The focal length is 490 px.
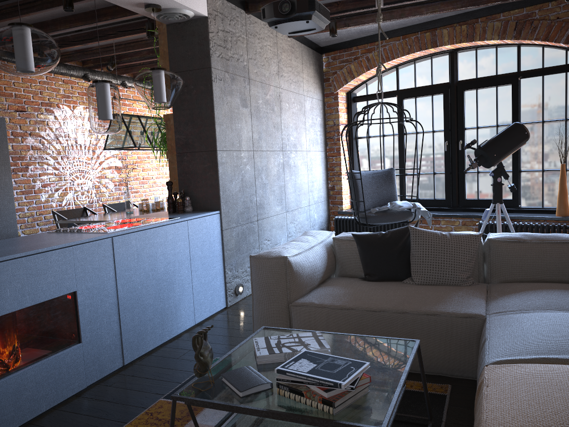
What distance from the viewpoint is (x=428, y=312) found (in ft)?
8.81

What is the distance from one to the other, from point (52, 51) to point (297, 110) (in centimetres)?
346

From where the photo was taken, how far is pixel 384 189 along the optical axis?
4904 mm

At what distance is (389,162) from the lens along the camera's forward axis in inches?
1710

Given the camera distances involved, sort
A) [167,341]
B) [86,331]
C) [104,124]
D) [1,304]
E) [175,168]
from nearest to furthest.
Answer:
[1,304] → [86,331] → [104,124] → [167,341] → [175,168]

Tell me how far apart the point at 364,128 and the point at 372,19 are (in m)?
39.3

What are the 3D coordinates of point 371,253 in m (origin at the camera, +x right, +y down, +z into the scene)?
(0.58, 0.24, 3.30)

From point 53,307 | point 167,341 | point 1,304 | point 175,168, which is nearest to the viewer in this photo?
point 1,304

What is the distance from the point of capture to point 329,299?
298cm

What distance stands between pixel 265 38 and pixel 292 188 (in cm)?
163

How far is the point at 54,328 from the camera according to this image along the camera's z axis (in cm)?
260

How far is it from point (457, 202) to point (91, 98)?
4383mm

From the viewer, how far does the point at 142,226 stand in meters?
3.26

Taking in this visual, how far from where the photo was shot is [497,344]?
214cm

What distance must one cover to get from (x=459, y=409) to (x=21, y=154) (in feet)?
18.1

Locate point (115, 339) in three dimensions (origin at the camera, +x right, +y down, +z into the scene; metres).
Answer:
(-1.03, 0.74, 2.99)

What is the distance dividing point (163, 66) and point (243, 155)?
1.05 metres

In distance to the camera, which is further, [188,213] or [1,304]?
[188,213]

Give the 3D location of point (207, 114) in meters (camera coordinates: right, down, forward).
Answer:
(-0.64, -0.84, 4.07)

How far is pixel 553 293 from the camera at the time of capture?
2686 millimetres

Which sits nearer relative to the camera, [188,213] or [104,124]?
[104,124]

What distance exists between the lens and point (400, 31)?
19.2ft

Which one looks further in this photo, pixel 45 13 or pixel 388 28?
pixel 388 28
